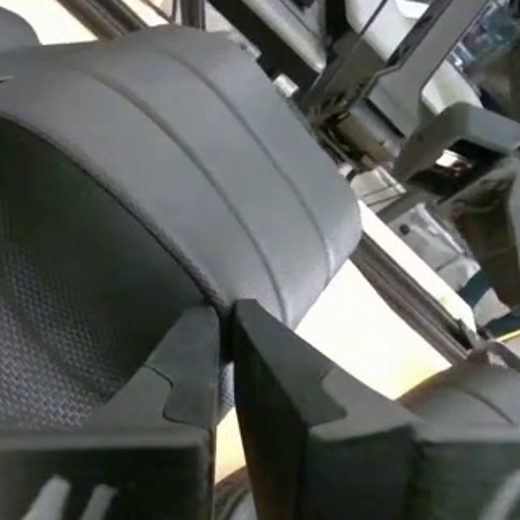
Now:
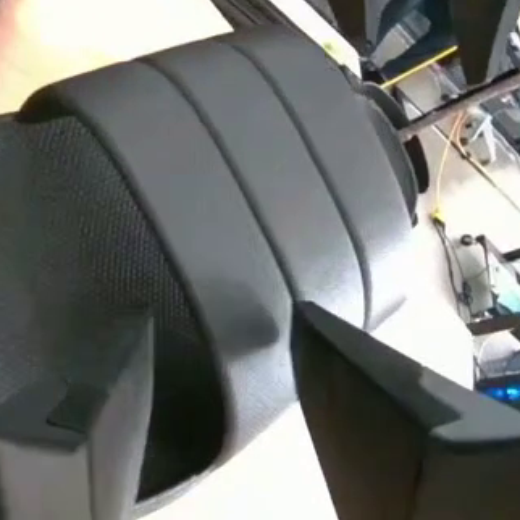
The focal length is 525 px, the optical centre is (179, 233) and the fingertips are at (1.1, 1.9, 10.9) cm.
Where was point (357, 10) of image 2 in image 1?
[513, 282]
